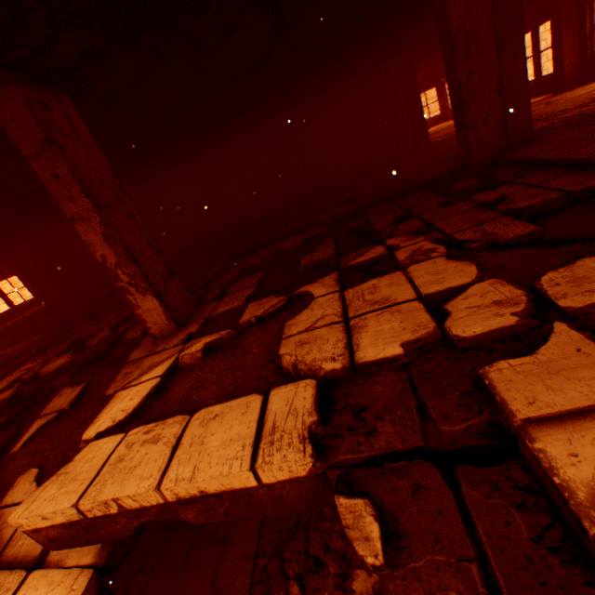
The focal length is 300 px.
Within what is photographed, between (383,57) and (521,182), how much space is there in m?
6.42

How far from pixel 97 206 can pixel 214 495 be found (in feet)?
9.56

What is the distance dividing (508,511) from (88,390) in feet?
15.8

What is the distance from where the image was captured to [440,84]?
54.6 feet

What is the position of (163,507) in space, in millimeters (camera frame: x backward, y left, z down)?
(-1649, 745, 1162)

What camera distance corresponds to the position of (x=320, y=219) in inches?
239

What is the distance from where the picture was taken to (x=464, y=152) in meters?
5.08

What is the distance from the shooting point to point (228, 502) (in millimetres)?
1551

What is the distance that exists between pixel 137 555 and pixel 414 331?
221 inches

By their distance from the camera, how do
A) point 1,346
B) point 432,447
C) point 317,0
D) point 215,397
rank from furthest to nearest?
point 1,346
point 317,0
point 215,397
point 432,447

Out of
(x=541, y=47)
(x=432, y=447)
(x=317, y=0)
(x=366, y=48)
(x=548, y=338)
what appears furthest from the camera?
(x=541, y=47)

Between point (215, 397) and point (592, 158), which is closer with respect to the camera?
point (215, 397)

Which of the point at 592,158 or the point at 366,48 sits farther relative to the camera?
the point at 366,48

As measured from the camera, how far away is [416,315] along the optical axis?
1.98m

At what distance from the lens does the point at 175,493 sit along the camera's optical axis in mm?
1547

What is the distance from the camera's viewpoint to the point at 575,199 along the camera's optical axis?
282 cm

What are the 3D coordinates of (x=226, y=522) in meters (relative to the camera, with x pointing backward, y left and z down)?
(-4.45, 1.06, 3.37)

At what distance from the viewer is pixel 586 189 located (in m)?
2.78

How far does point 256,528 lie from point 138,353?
9.77 feet

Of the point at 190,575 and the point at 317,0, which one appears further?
the point at 190,575

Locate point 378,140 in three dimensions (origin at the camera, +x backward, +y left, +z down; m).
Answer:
(-9.34, -2.55, -4.92)

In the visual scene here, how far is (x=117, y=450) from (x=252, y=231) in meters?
7.21

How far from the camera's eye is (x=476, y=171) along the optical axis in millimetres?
4922
